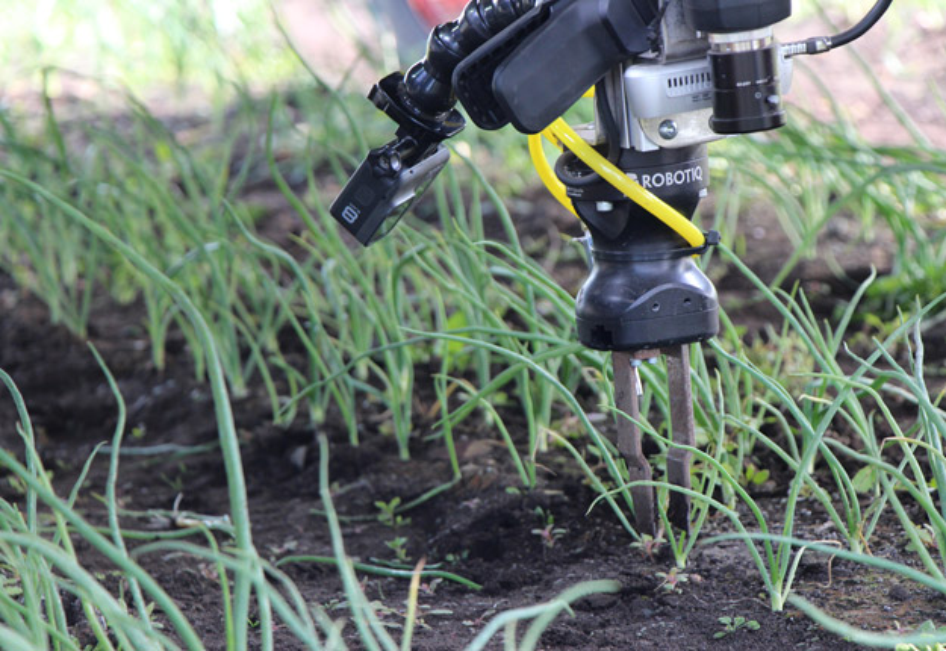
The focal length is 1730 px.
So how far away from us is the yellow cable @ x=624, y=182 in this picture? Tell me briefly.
The yellow cable @ x=624, y=182 is at a depth of 91.9cm.

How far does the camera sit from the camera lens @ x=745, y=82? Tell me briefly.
In camera coordinates, the camera lens @ x=745, y=82 has a depth of 87.2cm.

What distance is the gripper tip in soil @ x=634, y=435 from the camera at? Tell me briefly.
The gripper tip in soil @ x=634, y=435 has a depth from the camera of 98.2cm.

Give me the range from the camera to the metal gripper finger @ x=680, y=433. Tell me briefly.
Measured from the camera, the metal gripper finger @ x=680, y=433 is 98.3cm away.

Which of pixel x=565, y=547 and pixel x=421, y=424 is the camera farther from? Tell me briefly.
Given pixel x=565, y=547 and pixel x=421, y=424, the farther one from the lens is pixel x=421, y=424.

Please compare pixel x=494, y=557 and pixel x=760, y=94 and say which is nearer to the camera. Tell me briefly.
Looking at pixel x=494, y=557 and pixel x=760, y=94, what sits nearer the lens is pixel x=760, y=94.

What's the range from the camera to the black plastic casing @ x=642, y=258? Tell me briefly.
The black plastic casing @ x=642, y=258 has a depth from the camera of 94.7cm.

